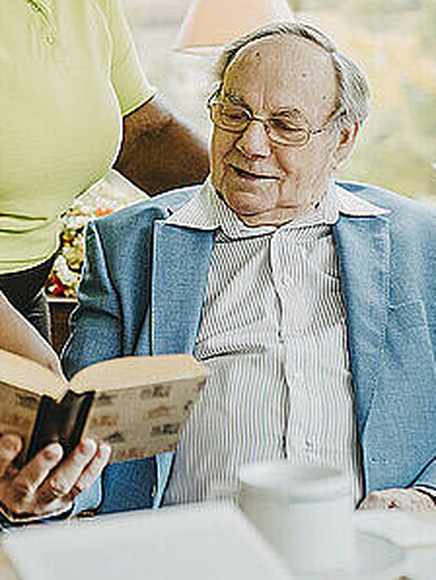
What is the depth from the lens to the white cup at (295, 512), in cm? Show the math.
Edge pixels: (235, 501), (353, 501)
Real size across the view ≈ 9.2 cm
Size in pixels = 353 - 235 = 118 px
Focal length ≈ 1300 px
Distance = focal length * real size / size in pixels = 1300 * 9.2 / 118 = 101.4 cm
